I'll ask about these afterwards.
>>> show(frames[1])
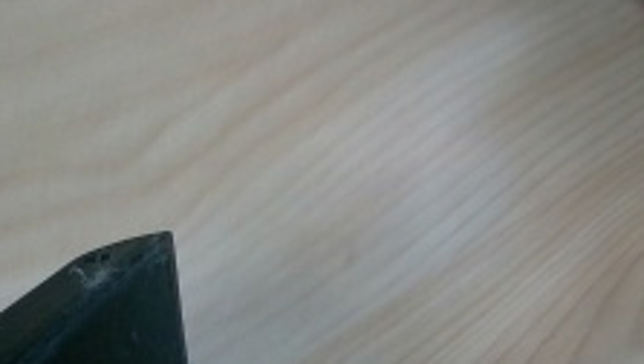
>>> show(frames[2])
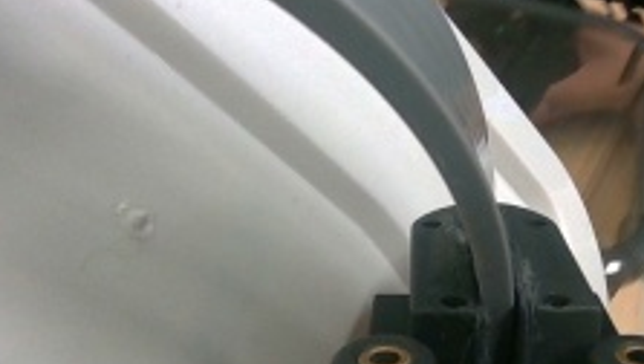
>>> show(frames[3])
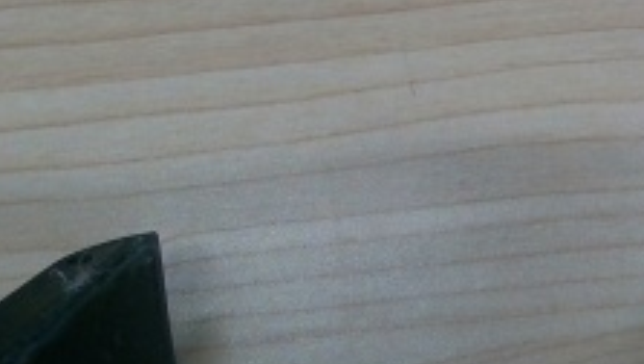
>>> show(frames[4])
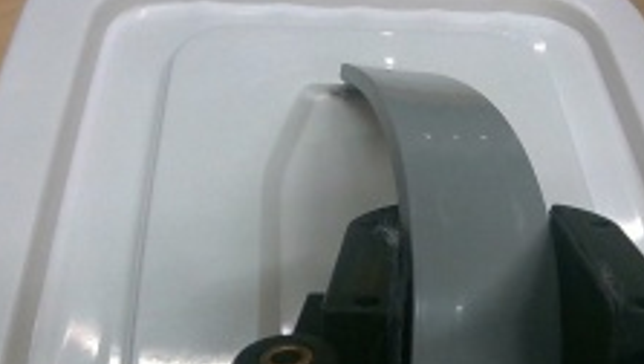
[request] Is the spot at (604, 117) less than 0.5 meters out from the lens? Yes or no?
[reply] yes
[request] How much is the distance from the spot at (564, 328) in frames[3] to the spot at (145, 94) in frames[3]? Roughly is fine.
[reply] 0.09 meters
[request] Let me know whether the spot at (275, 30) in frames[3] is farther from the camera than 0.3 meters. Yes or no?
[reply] no
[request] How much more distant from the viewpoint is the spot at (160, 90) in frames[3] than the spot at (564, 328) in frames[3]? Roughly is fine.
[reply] 0.03 meters
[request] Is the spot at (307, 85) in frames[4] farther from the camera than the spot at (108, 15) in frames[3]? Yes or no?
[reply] yes
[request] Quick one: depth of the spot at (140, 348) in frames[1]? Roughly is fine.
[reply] 0.08 meters
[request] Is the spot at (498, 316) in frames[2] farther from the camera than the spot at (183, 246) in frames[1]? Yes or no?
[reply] no
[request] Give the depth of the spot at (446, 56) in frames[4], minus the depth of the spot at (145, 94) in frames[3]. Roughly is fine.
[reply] 0.10 meters
